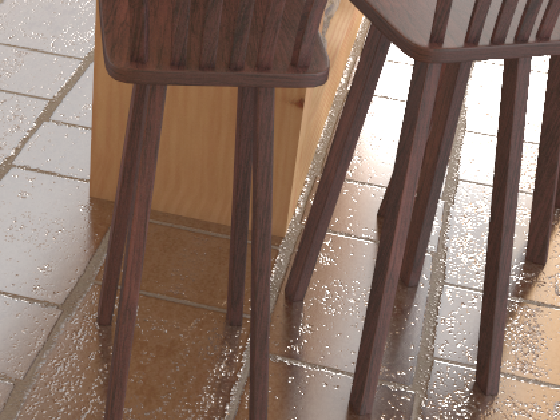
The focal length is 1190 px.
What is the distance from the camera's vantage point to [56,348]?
2623 millimetres

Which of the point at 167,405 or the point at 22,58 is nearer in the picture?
the point at 167,405

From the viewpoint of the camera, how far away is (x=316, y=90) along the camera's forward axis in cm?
336

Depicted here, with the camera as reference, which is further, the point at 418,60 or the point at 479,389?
the point at 479,389

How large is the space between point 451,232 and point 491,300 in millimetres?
648

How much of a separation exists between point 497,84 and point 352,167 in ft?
2.64

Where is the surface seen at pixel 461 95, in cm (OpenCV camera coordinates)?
(39, -25, 260)

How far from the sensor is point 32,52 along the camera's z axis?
382 cm

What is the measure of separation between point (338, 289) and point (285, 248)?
0.66 feet

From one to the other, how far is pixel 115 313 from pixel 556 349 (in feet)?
3.38

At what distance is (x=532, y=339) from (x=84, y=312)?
1.05 metres

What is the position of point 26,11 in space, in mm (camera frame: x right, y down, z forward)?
(-887, -696, 4077)

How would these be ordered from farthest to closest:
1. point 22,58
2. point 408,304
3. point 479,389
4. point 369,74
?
1. point 22,58
2. point 408,304
3. point 479,389
4. point 369,74

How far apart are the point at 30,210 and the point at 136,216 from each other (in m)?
0.98

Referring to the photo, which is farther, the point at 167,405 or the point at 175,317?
the point at 175,317

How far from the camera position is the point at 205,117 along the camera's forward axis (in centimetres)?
295

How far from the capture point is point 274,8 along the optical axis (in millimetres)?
1913

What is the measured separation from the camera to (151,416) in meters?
2.48

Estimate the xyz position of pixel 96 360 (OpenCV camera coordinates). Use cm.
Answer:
(-41, 33, 261)

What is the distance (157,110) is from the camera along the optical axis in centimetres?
208

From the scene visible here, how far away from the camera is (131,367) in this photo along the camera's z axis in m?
2.60

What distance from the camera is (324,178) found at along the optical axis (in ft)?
8.79

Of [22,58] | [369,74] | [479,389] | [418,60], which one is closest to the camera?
[418,60]
